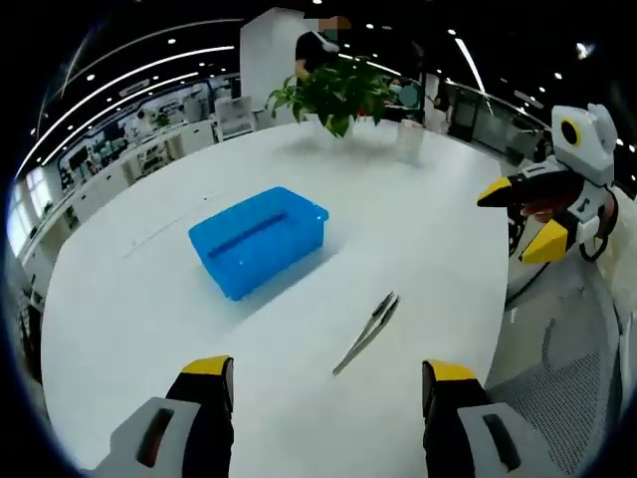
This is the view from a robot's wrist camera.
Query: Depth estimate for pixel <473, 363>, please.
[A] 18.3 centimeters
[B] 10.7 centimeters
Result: [A] 18.3 centimeters
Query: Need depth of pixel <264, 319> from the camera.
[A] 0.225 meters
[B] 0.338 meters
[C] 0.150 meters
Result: [A] 0.225 meters
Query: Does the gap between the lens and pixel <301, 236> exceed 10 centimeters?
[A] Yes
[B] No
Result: [A] Yes
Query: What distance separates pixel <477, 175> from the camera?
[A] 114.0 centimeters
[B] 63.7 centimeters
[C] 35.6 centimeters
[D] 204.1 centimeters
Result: [B] 63.7 centimeters
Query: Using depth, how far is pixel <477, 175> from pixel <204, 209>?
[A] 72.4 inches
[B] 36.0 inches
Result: [B] 36.0 inches
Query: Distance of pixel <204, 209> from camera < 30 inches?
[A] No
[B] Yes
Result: [B] Yes
